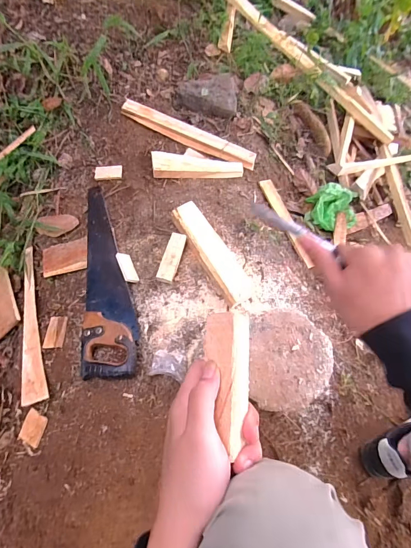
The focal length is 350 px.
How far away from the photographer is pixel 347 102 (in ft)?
4.41

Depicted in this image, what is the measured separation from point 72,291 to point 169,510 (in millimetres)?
664

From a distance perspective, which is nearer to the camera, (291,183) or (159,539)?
(159,539)

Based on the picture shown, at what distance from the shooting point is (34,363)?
754mm

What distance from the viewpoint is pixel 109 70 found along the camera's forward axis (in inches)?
39.73

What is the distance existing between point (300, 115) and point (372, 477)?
1.10 metres

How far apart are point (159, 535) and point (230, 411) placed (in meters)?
0.10

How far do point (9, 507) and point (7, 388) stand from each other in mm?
238

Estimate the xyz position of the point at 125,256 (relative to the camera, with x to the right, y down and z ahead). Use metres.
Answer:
(-0.189, -0.042, 0.819)

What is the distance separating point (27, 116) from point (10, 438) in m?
0.83

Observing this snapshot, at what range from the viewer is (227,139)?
3.375 feet

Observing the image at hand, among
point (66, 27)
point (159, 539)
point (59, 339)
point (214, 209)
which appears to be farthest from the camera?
point (66, 27)

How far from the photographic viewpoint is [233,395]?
28.5 cm

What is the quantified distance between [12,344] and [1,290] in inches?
5.88

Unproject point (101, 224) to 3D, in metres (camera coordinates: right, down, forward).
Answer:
(-0.262, -0.125, 0.875)

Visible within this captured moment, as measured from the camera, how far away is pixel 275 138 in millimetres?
1159

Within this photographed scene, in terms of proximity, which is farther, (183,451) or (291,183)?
(291,183)

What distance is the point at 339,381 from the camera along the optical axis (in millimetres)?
793

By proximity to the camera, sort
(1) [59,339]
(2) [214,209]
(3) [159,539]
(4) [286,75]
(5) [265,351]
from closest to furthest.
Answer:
(3) [159,539] < (5) [265,351] < (1) [59,339] < (2) [214,209] < (4) [286,75]

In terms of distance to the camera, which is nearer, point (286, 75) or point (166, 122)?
point (166, 122)

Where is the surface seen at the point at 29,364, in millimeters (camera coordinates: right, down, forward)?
(-383, 197, 758)

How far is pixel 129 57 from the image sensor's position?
1.05 meters

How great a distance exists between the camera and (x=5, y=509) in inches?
27.09
